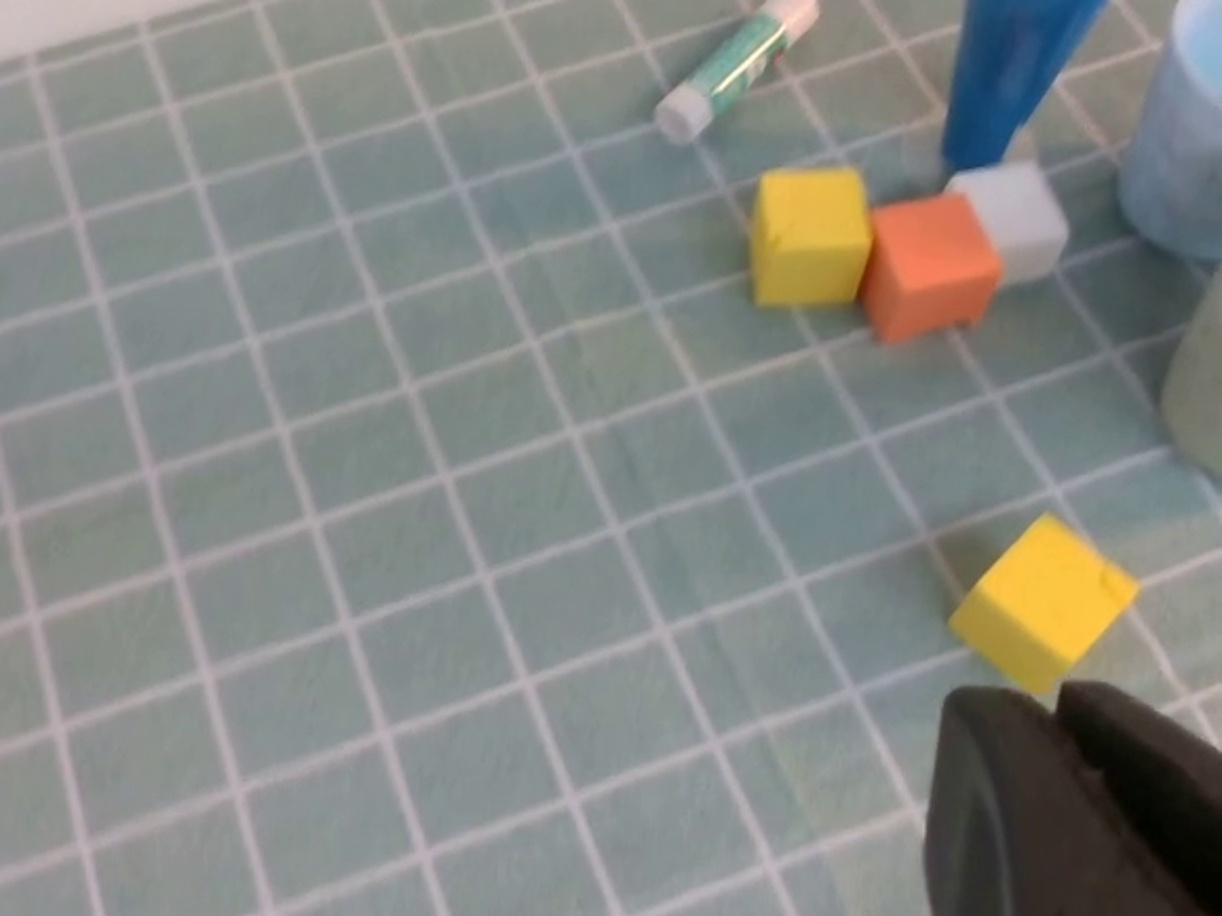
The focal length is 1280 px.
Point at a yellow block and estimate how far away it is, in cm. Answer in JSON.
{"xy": [1047, 600], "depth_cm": 39.0}
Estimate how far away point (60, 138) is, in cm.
54.8
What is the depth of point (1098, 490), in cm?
44.4
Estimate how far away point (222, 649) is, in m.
0.435
